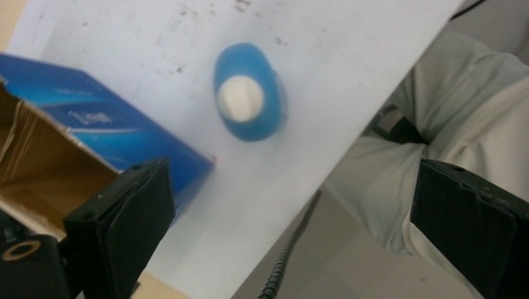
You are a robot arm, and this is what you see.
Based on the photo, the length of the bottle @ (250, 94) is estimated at eight centimetres.
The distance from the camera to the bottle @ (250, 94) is nineteen centimetres.
